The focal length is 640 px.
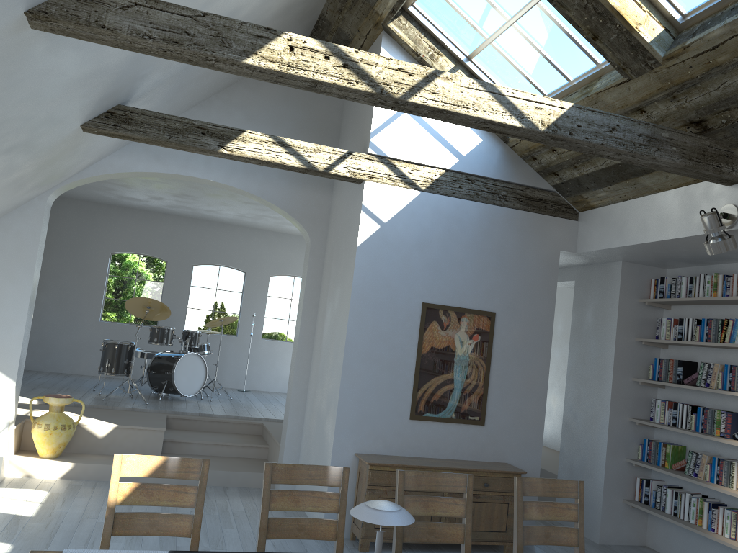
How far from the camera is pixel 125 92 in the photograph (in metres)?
4.97

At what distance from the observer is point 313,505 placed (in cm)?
341

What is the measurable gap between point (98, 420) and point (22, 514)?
6.15ft

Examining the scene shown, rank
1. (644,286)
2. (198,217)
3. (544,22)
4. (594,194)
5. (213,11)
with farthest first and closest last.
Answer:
(198,217), (644,286), (594,194), (544,22), (213,11)

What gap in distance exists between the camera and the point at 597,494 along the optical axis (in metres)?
6.27

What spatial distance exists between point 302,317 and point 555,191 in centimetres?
286

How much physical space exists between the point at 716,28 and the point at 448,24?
2478 millimetres

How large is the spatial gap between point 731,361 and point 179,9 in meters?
5.26

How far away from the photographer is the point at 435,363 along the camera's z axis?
5764mm

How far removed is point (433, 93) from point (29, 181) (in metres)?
3.76

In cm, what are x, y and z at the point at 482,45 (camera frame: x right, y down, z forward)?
(99, -202, 558)

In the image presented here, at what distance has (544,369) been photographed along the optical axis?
6088mm

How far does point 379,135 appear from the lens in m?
5.73

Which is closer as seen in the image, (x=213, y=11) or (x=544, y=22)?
(x=213, y=11)

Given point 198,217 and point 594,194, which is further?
point 198,217

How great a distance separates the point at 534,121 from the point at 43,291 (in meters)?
9.42

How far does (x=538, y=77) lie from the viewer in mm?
5488

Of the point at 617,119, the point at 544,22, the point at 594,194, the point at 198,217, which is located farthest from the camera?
the point at 198,217

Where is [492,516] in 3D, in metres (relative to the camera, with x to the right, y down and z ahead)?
(1.06, 2.06, 5.48)

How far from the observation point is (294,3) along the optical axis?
5505 millimetres

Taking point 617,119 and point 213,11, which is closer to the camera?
point 617,119

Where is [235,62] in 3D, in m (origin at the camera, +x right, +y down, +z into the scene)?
(-0.72, -1.15, 3.43)

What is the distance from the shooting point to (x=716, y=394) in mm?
5754
